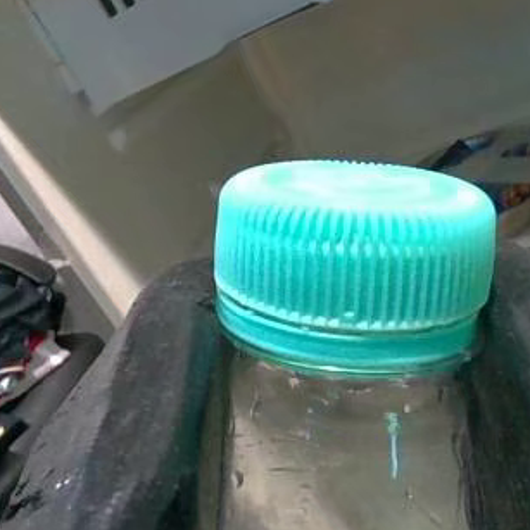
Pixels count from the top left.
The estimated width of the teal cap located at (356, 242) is 3.0 cm.
